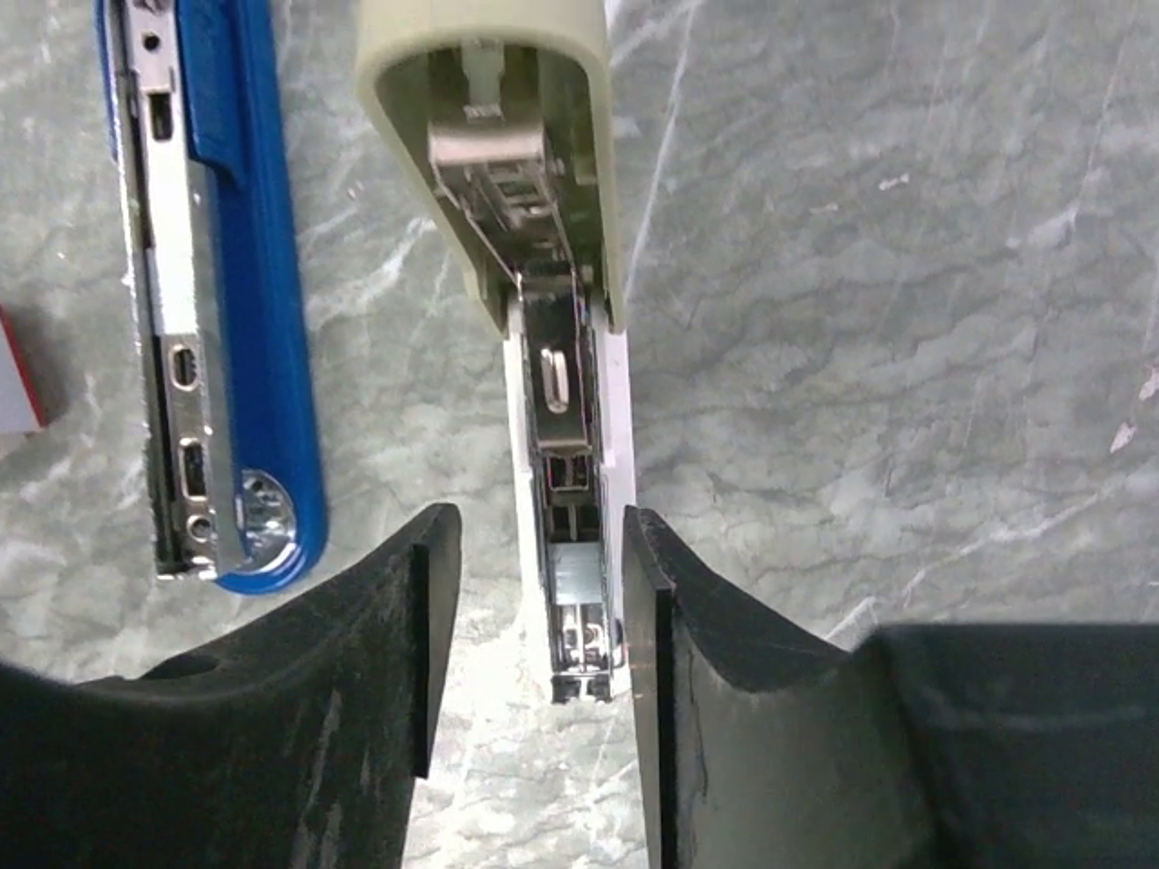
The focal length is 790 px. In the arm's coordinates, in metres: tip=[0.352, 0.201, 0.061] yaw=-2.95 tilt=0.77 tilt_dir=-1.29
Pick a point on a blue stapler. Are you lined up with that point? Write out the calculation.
Blue stapler: pixel (191, 67)
Where the gripper would land, going straight down: (554, 503)
Offset right in the image ≈ -0.080 m
Offset up in the image ≈ 0.096 m
Image right, in the arm's axes = (cos(yaw), sin(yaw)) = (cos(-2.95), sin(-2.95)) = (-0.982, -0.190)
Image up, in the arm's axes = (-sin(yaw), cos(yaw)) = (0.190, -0.982)
Move = offset right * image right + offset up * image up = -0.080 * (-0.982, -0.190) + 0.096 * (0.190, -0.982) = (0.097, -0.079) m
New position = tip + move = (0.352, 0.201) + (0.097, -0.079) = (0.449, 0.122) m
Length of the move = sqrt(0.097^2 + (-0.079)^2) = 0.125 m
Lined up (within 0.02 m)? 0.125 >= 0.02, so no
